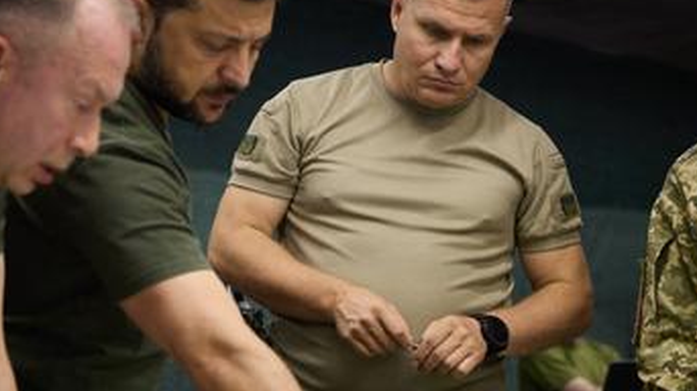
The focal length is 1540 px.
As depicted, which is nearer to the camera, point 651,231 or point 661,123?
point 651,231

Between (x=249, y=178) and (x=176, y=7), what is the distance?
26.9 inches

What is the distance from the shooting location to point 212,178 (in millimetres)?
7116

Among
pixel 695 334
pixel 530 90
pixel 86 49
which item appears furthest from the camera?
pixel 530 90

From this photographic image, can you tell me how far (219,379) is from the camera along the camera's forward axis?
179 centimetres

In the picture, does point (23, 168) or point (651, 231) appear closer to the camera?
point (23, 168)

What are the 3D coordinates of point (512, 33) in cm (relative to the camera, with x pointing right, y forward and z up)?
(94, 890, 93)

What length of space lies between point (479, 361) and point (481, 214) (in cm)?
29

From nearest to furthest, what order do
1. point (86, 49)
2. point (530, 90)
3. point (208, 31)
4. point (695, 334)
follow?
1. point (86, 49)
2. point (208, 31)
3. point (695, 334)
4. point (530, 90)

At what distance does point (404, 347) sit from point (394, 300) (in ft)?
0.52

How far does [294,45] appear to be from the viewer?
7559 millimetres

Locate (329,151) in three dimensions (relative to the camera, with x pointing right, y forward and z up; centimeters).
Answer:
(-3, 261, 7)

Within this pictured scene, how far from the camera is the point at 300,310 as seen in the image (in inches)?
97.5

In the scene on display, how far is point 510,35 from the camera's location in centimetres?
888

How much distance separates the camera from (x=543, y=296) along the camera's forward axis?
2.64 meters

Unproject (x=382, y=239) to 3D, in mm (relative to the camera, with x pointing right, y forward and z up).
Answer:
(56, 2584, -73)

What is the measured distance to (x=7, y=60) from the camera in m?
1.51

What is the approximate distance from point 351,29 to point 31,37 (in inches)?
255

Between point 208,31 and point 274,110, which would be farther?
point 274,110

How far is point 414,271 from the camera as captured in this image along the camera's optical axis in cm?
258

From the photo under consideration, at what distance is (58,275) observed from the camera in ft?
6.26

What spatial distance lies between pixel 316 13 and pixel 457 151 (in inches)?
204

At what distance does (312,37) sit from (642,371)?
5.48m
